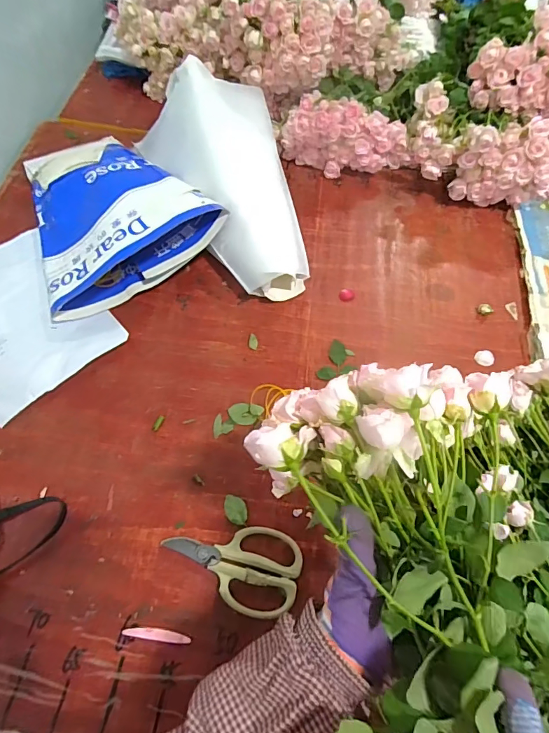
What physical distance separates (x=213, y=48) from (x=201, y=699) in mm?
948

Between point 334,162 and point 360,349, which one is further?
point 334,162

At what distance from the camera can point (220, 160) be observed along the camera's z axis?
672 millimetres

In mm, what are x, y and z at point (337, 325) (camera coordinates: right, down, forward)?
(96, -63, 647)

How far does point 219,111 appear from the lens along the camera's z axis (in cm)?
70.1

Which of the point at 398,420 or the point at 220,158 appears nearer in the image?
the point at 398,420

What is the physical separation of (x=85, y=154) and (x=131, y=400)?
0.456m

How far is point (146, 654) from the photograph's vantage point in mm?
458

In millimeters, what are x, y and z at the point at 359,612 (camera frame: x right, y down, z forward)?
(57, 164, 281)

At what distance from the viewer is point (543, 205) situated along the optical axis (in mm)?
800

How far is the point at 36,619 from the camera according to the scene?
0.473 m

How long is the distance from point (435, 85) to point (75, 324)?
2.393 ft

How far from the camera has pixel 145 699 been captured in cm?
44.3

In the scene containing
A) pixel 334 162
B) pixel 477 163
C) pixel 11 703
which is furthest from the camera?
pixel 334 162

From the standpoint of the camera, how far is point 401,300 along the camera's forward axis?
2.229 ft

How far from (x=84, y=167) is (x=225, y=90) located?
27.3cm

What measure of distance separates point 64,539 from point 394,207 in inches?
29.01

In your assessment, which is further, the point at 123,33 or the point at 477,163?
the point at 123,33

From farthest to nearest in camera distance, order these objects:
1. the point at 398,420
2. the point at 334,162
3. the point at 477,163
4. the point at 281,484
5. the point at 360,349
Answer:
1. the point at 334,162
2. the point at 477,163
3. the point at 360,349
4. the point at 281,484
5. the point at 398,420

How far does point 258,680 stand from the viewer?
0.293 metres

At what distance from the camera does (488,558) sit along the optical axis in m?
0.260

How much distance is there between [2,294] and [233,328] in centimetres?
36.2

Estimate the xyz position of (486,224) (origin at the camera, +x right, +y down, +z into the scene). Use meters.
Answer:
(0.384, -0.257, 0.762)
